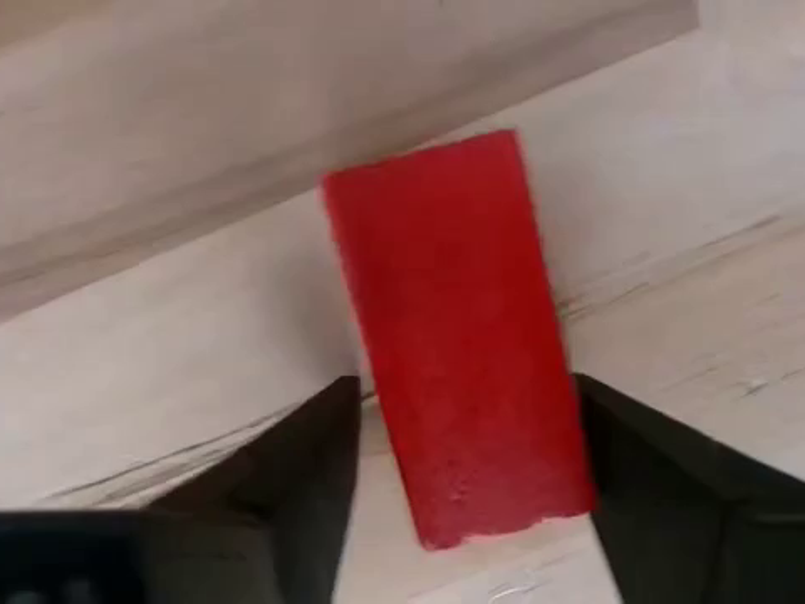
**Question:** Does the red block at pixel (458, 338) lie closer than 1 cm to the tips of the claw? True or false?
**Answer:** False.

